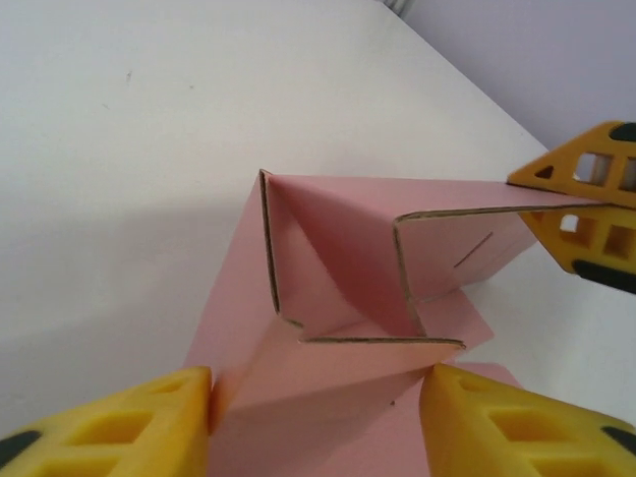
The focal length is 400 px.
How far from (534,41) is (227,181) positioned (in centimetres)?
58.3

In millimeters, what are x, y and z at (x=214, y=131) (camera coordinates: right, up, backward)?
(-66, 68, -254)

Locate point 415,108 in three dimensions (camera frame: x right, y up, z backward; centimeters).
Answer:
(10.9, 14.5, -44.5)

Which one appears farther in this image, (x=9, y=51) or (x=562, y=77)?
(x=562, y=77)

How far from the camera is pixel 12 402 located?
12.3 centimetres

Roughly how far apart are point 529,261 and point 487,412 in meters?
0.308

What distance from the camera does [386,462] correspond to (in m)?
0.164

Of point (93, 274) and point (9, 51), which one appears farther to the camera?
point (9, 51)

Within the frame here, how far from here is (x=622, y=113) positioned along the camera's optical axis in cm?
54.1

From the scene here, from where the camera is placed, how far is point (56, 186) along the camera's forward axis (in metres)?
0.177

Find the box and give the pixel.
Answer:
(340, 233)

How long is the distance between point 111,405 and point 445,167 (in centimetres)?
36.2

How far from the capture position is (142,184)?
201 millimetres

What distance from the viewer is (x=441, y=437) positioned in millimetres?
83

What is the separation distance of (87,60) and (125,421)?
9.71 inches

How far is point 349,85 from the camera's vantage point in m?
0.400

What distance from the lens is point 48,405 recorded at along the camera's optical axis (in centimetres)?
12.6

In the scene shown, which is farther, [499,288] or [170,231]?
[499,288]
